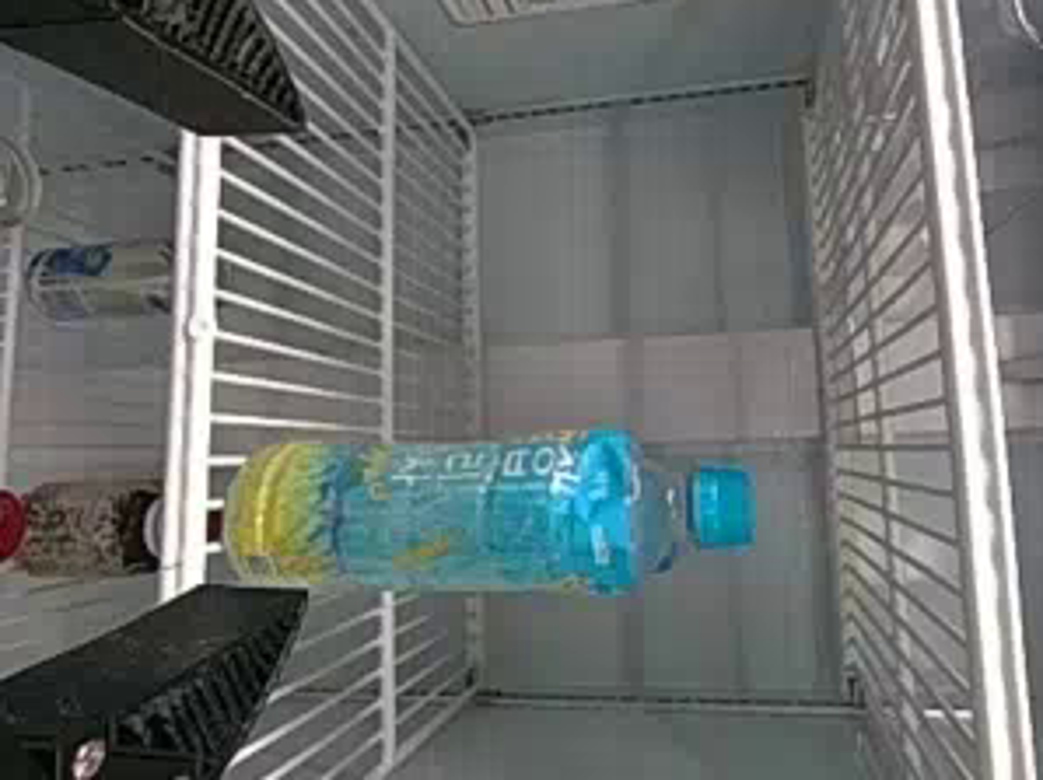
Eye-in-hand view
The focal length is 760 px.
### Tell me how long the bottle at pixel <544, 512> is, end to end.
Around 20.3 centimetres.

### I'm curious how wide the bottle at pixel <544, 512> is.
Around 5.4 centimetres.

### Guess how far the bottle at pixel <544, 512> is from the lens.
Around 27.4 centimetres.

